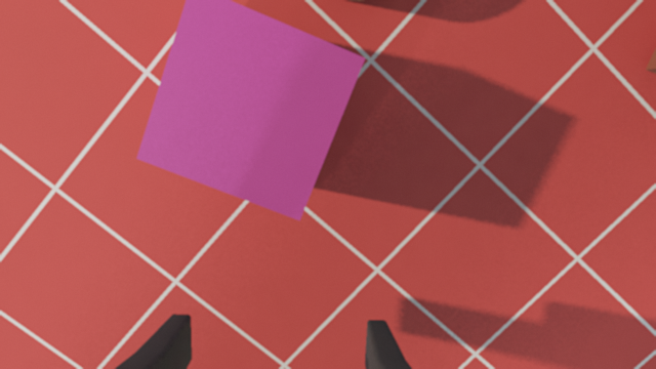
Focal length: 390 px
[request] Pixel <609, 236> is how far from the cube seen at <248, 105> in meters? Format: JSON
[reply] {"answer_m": 0.137}
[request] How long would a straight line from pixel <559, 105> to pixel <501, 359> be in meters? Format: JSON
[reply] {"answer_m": 0.098}
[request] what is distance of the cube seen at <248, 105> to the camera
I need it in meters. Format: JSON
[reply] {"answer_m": 0.091}
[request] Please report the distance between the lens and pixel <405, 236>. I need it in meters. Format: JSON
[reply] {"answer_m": 0.142}
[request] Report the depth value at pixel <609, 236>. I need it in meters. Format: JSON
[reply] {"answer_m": 0.143}
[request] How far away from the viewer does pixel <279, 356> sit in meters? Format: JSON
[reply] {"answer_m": 0.150}
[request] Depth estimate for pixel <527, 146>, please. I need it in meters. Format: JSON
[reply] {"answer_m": 0.136}
